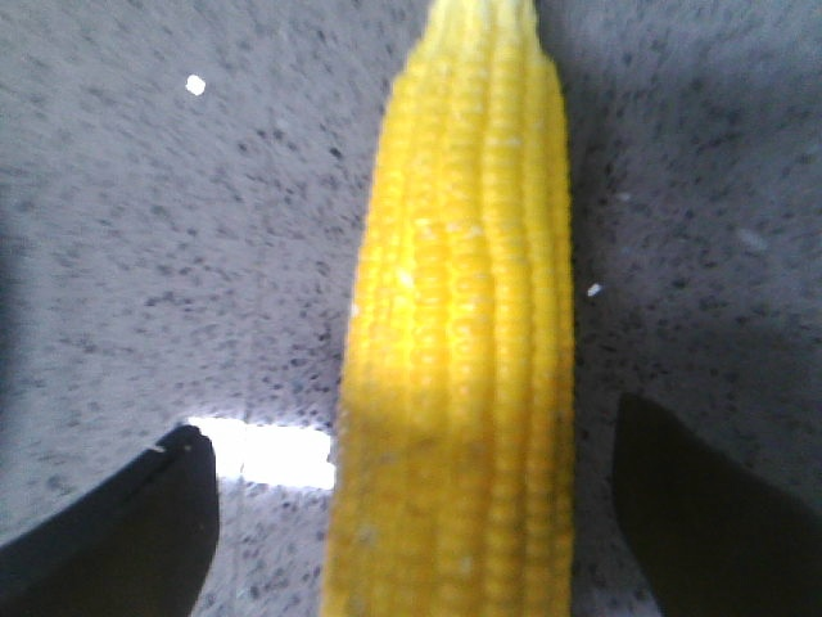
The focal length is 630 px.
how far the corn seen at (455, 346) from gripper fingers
2.3 cm.
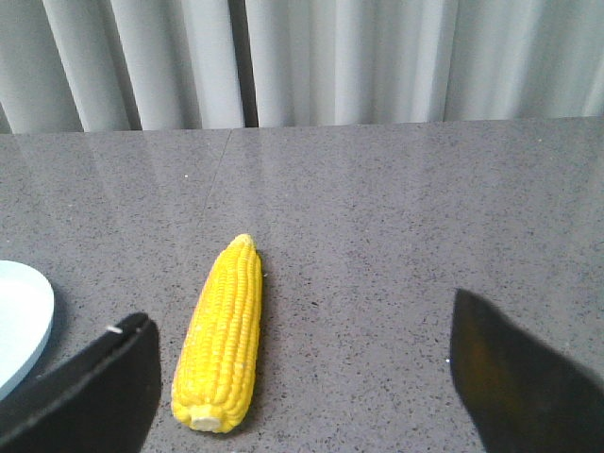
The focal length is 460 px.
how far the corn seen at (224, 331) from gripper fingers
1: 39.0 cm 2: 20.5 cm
2
